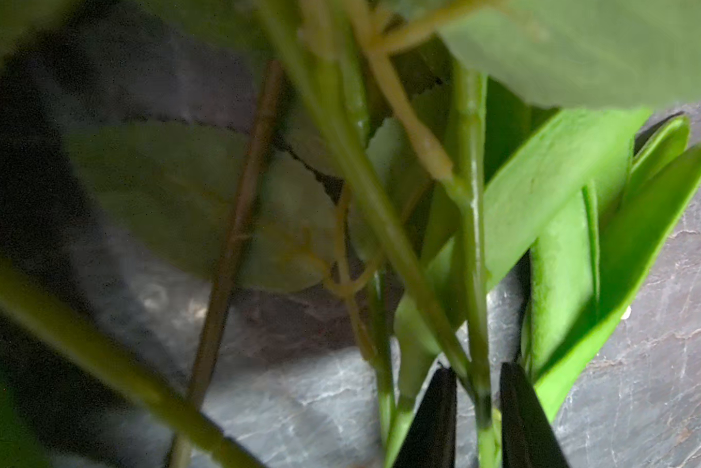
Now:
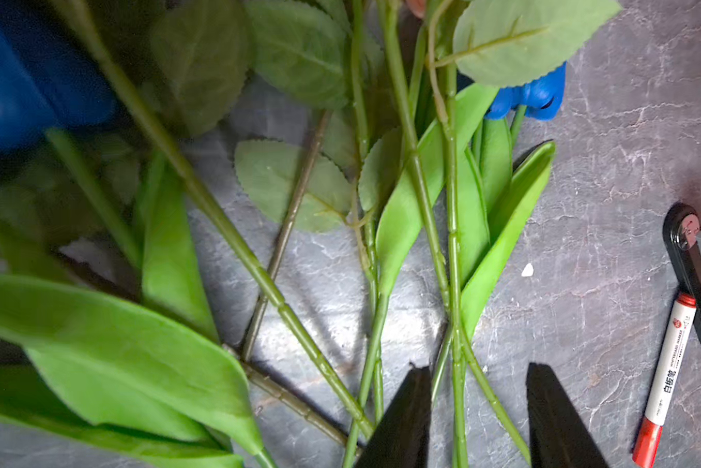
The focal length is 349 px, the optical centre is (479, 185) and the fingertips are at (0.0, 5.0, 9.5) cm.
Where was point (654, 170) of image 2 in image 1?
out of view
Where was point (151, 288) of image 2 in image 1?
out of view
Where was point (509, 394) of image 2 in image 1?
[580, 467]
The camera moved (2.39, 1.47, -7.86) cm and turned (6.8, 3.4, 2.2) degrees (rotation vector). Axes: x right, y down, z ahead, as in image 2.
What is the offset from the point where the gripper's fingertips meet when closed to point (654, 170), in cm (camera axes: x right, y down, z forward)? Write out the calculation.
Same point in image 1: out of view, so can't triangulate
Depth: about 27.0 cm
Right of the camera = (x - centre x) * depth / focal length = (654 - 479) * 27.0 / 349 = 13.5 cm
Down from the camera = (y - centre y) * depth / focal length = (170 - 185) * 27.0 / 349 = -1.2 cm
Offset = (right, down, depth) - fingertips = (13.5, -1.2, 27.0) - (0.0, 5.0, 9.5) = (13.5, -6.2, 17.5) cm
Would the fingertips close on that exact spot? no
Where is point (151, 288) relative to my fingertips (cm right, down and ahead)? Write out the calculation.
Same point in image 1: out of view, so can't triangulate
Depth: about 11.2 cm
Right of the camera: about -10.5 cm
Down from the camera: about 3.1 cm
Offset = (right, down, depth) - fingertips = (-10.5, 3.1, 11.2) - (0.0, 5.0, 9.5) = (-10.5, -1.9, 1.7) cm
Would the fingertips close on that exact spot? no
